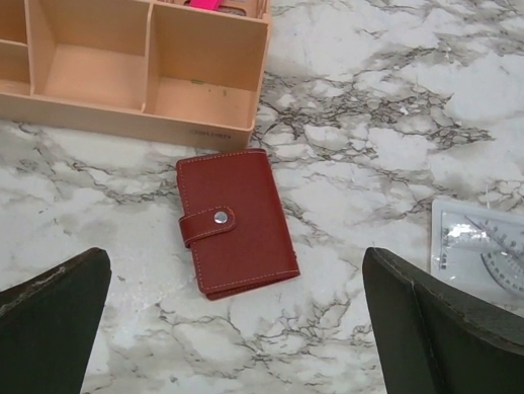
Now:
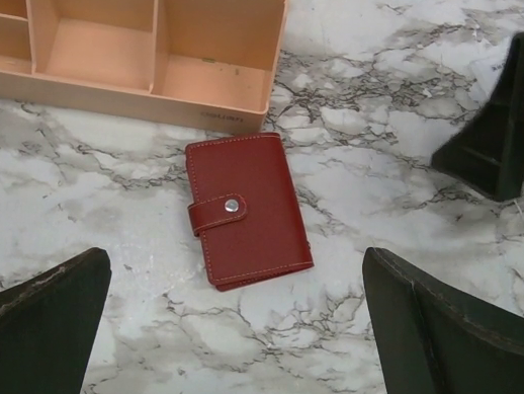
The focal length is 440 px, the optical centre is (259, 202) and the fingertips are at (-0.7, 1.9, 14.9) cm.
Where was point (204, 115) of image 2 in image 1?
[194, 133]
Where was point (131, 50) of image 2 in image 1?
[124, 72]
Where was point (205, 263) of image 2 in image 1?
[196, 273]
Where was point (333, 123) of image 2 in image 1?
[316, 139]
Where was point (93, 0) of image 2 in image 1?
[89, 27]
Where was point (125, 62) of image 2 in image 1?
[119, 84]
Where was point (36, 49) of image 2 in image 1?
[35, 72]
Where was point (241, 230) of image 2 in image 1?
[230, 241]
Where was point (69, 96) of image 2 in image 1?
[65, 116]
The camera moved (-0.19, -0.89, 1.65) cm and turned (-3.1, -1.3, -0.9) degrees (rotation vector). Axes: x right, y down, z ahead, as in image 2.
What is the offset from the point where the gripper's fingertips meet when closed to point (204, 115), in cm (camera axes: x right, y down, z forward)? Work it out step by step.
Match in image 1: (194, 133)
Lens distortion: small
Corrected for the turn = (194, 133) rotated by (3.1, 1.3, 0.9) degrees = (205, 108)
Disparity in y = 108 − 115 = -7 px, too small to triangulate
Depth by eye ≈ 32.2 cm
Right of the camera = (x − centre x) × depth ÷ focal length = (204 − 259) × 32.2 ÷ 440 = -4.0 cm
Down from the camera = (y − centre y) × depth ÷ focal length = (115 − 202) × 32.2 ÷ 440 = -6.4 cm
Offset = (right, down, depth) − fingertips = (-4.0, -6.4, 32.2) − (-0.7, 1.9, 14.9) = (-3.3, -8.3, 17.3) cm
Between the fingers? no
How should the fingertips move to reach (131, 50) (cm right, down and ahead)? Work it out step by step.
Match in image 1: (124, 72)
Lens distortion: small
Corrected for the turn = (124, 72) rotated by (3.1, 1.3, 0.9) degrees = (135, 45)
Disparity in y = 45 − 50 = -5 px, too small to triangulate
Depth by eye ≈ 32.5 cm
Right of the camera = (x − centre x) × depth ÷ focal length = (131 − 259) × 32.5 ÷ 440 = -9.5 cm
Down from the camera = (y − centre y) × depth ÷ focal length = (50 − 202) × 32.5 ÷ 440 = -11.2 cm
Offset = (right, down, depth) − fingertips = (-9.5, -11.2, 32.5) − (-0.7, 1.9, 14.9) = (-8.8, -13.1, 17.6) cm
Between the fingers? no
